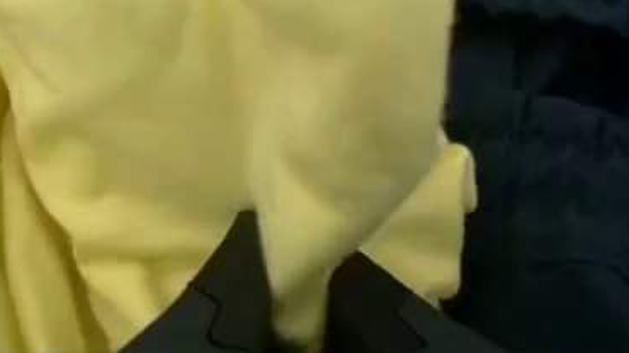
How far does the surface at 26,282 lie from the point of view of this shot? Use cm. Leave out the unit.
Answer: 10.2
What's the camera depth reading for the neon yellow garment at 191,114? Use cm. Leave out the unit.
Answer: 9.2
Is the surface at 92,114 more distant from the camera than 5 cm? Answer yes or no.
Answer: yes
How far away does the surface at 449,158 sit from the point where this was shot? Use cm. Leave out the unit.
Answer: 10.1
How far is the surface at 449,158 located from the neon yellow garment at 191,114? Use cm. Leave out the unit.
Answer: 4.5
For the surface at 560,184 and the surface at 84,156, how much farther from the camera is the first? Use cm. Leave out the unit.
Answer: 3.1
